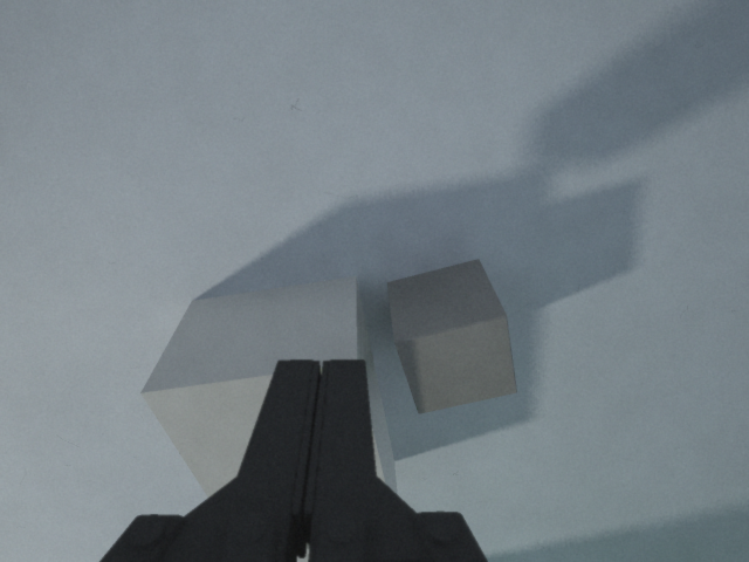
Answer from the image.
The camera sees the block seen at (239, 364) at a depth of 116 millimeters.
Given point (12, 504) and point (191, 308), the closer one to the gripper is point (191, 308).
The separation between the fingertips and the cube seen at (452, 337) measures 39 millimeters.
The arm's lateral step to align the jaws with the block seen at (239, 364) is 24 millimeters left.
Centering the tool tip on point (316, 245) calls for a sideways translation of 5 millimeters left.
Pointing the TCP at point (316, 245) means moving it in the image up.
